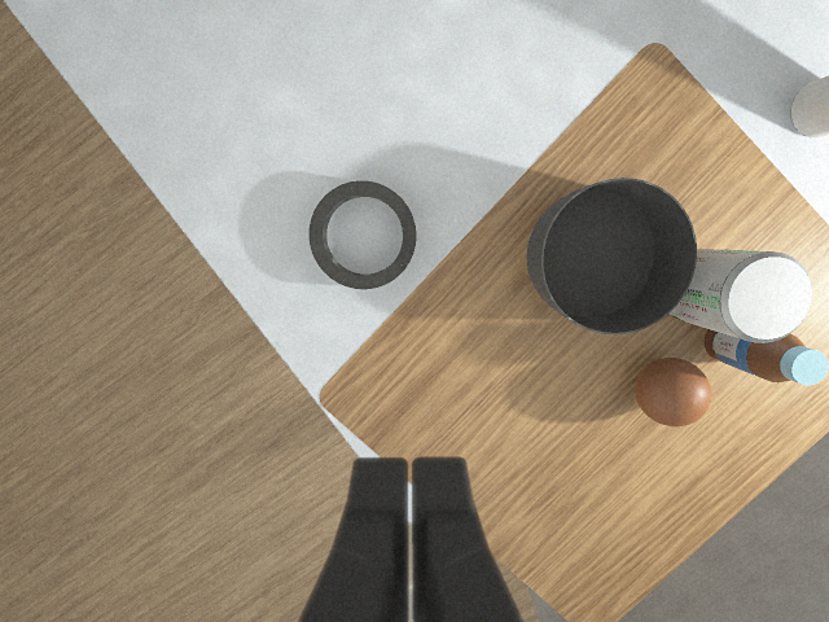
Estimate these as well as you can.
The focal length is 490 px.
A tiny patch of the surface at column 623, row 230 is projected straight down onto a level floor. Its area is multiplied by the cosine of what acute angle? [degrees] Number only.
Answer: 0
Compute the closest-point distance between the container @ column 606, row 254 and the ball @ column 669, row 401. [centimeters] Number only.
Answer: 5.1
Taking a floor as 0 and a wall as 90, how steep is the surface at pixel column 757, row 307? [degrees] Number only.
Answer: 0
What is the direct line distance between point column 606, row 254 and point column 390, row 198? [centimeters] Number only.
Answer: 22.2
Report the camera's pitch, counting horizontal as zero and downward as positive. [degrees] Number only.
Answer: 81
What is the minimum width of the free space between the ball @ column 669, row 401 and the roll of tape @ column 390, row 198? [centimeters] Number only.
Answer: 25.3
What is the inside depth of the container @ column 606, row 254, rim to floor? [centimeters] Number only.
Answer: 6.5
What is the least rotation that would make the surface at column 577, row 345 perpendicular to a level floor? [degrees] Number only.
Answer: 90
